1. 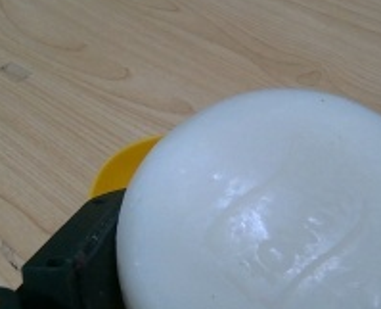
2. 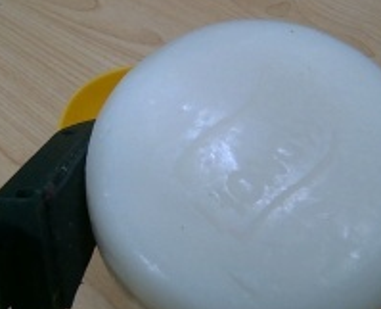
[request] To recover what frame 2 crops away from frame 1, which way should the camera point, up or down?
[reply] Up
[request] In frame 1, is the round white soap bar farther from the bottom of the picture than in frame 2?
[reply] No
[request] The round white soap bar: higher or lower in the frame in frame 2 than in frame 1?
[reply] Higher
